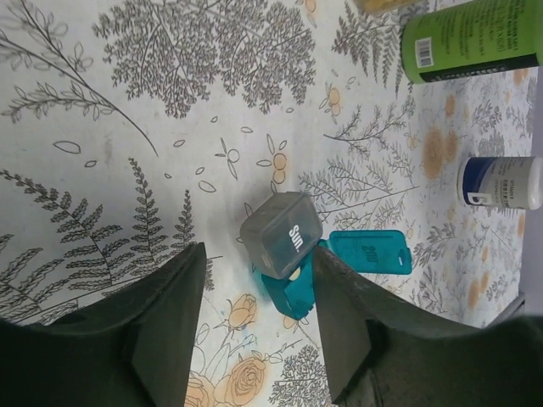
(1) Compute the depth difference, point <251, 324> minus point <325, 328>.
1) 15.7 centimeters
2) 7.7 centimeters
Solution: 2
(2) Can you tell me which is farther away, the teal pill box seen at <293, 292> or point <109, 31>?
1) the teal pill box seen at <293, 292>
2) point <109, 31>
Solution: 1
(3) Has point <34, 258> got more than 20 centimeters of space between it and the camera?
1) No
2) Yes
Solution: 1
